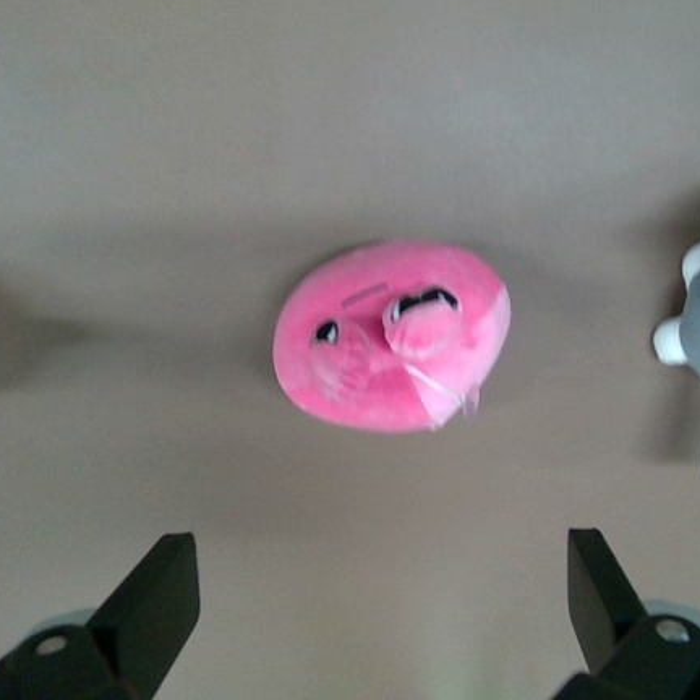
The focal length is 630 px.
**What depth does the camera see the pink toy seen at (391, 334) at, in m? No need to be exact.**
0.39 metres

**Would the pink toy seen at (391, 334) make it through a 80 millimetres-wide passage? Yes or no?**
no

